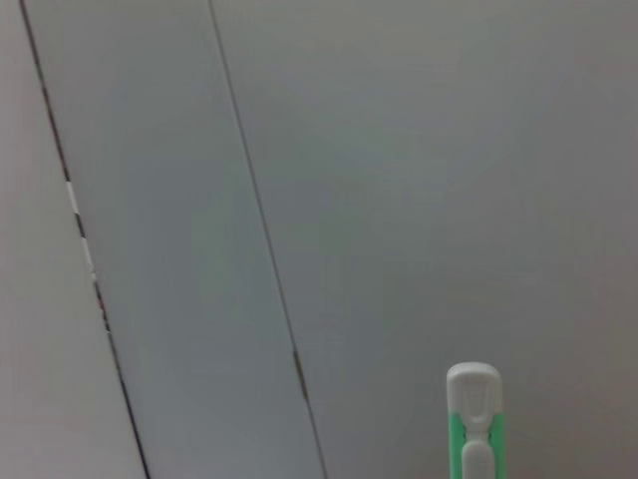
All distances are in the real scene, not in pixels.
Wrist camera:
The distance separating the spot at pixel (573, 210) and the spot at pixel (374, 408) is roughly 23.9 cm.
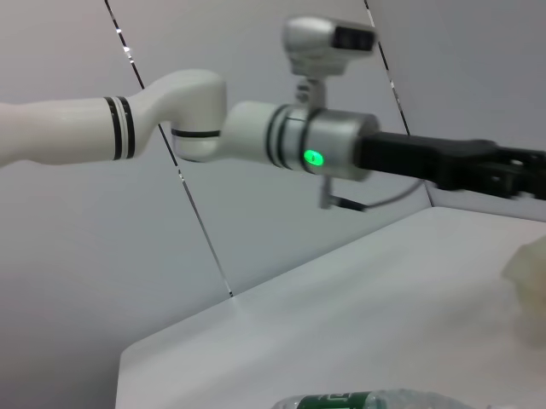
The distance separating the spot at pixel (76, 206) and the spot at pixel (399, 118) is roughly 57.7 cm.
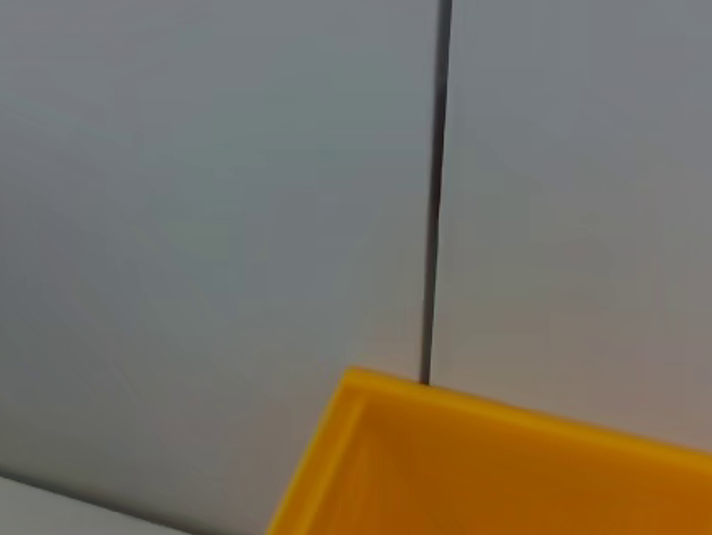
The distance separating the spot at pixel (644, 272) and the spot at pixel (55, 131) is roughly 19.6 cm.
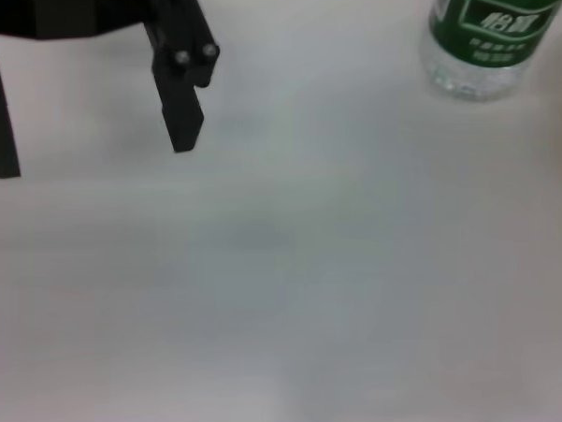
The distance separating the spot at pixel (145, 130) and the spot at pixel (496, 96) is roughly 20.0 cm.
